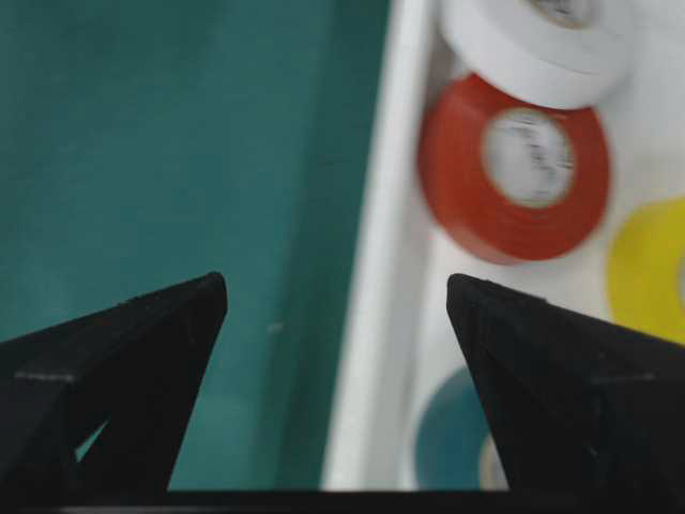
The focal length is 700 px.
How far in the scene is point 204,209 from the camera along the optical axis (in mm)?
231

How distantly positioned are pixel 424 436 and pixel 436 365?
26 mm

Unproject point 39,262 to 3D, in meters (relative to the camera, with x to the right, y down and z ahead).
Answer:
(-0.091, -0.001, 0.212)

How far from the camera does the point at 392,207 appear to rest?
8.13 inches

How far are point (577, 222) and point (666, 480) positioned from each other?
184 mm

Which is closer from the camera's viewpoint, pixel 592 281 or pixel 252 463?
pixel 252 463

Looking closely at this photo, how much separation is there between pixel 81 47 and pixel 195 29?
3.8 centimetres

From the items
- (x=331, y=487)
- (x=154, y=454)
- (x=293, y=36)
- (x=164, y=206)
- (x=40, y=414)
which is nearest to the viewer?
(x=40, y=414)

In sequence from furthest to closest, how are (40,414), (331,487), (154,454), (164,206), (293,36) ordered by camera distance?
(293,36)
(164,206)
(331,487)
(154,454)
(40,414)

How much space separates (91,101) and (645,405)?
0.639 ft

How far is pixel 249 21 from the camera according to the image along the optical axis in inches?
9.55

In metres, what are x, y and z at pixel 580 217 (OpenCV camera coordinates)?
(0.088, -0.018, 0.251)

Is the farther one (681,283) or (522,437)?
(681,283)

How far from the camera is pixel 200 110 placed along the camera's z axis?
0.23 m

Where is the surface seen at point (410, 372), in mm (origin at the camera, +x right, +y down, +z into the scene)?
(26, 37, 246)

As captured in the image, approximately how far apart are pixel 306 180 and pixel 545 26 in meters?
0.10

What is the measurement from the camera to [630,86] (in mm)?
294

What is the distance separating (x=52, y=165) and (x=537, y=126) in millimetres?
168

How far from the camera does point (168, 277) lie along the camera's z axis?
225mm

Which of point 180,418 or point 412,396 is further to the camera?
point 412,396

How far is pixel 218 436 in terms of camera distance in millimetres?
225

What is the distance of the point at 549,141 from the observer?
0.26 meters

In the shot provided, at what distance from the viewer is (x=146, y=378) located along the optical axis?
0.363 ft
